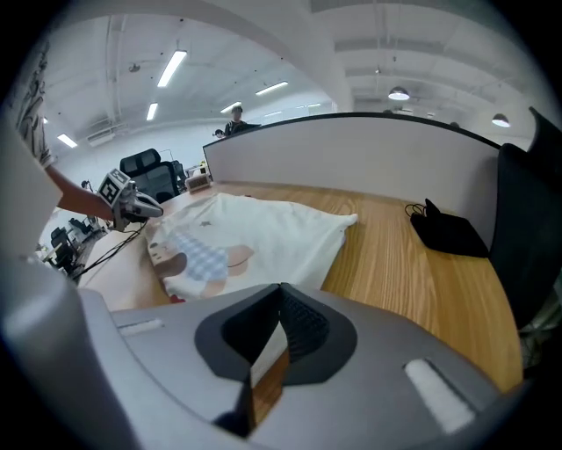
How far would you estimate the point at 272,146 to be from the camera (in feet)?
1.645

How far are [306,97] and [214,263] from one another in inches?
221.52

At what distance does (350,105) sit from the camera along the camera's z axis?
12.913ft

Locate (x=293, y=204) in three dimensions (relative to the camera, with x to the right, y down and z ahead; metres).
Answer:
(0.034, -0.041, 0.353)

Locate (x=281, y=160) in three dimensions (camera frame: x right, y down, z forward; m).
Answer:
(0.001, -0.240, 0.513)

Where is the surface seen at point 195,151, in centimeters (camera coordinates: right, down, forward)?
(-356.2, -282.9, 462.0)

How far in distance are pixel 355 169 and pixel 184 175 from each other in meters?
5.148

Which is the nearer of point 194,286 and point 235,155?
point 194,286

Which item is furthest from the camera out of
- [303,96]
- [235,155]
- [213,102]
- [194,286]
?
[213,102]

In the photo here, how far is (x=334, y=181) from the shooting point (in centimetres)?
44.2

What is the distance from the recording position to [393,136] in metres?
0.270

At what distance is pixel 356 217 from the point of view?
10.61 inches

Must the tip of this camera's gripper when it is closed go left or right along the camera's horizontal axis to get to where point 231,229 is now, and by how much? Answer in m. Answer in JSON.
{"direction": "left", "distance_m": 0.105}

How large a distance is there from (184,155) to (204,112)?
6.791 feet

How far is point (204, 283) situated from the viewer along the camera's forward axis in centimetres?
16.8

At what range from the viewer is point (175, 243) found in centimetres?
26.1

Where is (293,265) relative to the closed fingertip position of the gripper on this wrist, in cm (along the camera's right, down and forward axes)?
(2.4, 1.1, 7.2)

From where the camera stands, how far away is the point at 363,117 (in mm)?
291

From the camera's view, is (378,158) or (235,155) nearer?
(378,158)

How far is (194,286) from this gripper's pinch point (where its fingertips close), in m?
0.140

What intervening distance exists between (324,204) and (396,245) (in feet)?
0.677

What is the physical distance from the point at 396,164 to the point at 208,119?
6.911 metres

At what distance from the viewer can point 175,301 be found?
14.1 centimetres

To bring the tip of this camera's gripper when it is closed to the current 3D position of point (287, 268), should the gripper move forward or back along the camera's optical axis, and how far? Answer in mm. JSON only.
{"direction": "forward", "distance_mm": 71}

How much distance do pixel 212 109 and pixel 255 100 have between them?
2.013 metres

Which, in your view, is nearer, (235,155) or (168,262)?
(168,262)

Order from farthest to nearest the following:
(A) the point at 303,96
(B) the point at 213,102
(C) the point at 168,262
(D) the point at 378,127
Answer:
1. (B) the point at 213,102
2. (A) the point at 303,96
3. (D) the point at 378,127
4. (C) the point at 168,262
